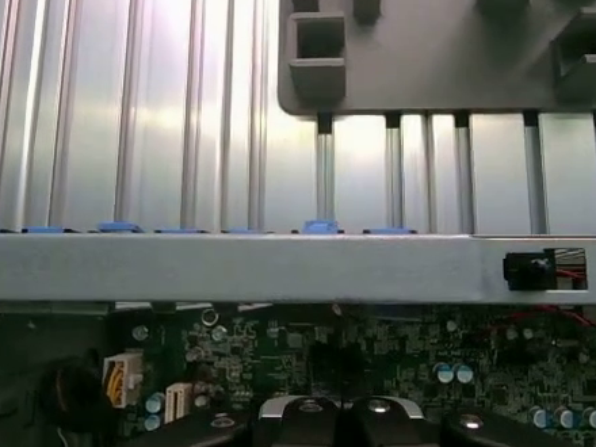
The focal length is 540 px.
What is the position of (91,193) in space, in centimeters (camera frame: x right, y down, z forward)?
(-12.2, -1.8, 31.7)

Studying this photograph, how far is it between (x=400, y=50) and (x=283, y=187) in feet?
0.348

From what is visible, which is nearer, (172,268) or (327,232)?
(172,268)

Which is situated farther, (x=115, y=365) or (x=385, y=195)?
(x=385, y=195)

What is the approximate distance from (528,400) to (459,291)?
0.171m

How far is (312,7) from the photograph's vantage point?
303mm

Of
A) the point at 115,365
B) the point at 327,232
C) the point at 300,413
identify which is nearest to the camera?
the point at 300,413

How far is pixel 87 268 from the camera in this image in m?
0.135

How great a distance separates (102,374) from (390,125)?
20.6 cm

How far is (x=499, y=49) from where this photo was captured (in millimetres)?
305

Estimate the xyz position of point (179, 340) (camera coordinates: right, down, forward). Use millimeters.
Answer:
(-61, 61, 281)

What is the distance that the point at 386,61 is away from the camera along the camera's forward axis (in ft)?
1.013

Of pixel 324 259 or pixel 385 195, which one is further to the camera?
pixel 385 195

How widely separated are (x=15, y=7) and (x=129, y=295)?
293 mm

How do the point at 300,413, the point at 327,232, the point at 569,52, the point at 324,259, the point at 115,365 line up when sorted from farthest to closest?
the point at 569,52, the point at 115,365, the point at 327,232, the point at 324,259, the point at 300,413

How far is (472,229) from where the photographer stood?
0.299 meters

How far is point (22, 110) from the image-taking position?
32.8 centimetres

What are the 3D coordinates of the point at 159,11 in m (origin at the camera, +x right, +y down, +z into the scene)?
(-0.087, -0.133, 0.329)

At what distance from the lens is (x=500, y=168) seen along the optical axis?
30.1cm

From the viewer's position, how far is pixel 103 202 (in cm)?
31.6

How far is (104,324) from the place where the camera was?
0.279 meters

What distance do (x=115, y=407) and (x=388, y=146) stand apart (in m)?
0.198

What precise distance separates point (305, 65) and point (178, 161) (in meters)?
0.098
